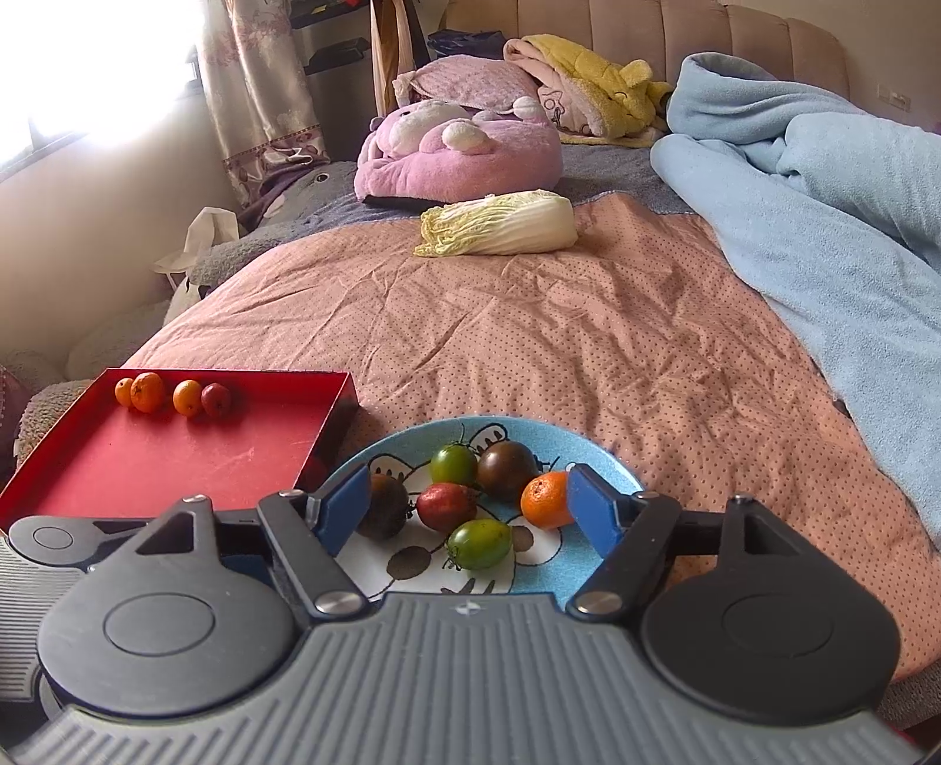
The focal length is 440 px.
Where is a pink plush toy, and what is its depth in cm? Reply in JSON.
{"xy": [426, 150], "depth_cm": 64.7}
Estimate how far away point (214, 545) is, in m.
0.065
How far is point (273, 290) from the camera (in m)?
0.534
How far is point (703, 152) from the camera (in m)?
0.502
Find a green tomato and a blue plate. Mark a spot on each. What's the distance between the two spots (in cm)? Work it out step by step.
Green tomato: at (481, 543), depth ~ 22.0 cm
Blue plate: at (547, 561), depth ~ 22.9 cm
Gap across the image ~ 4.1 cm
Depth gap = 22.9 - 22.0 = 0.9 cm
Total distance = sqrt(gap across the image**2 + depth gap**2) = sqrt(4.1**2 + 0.9**2) = 4.2 cm
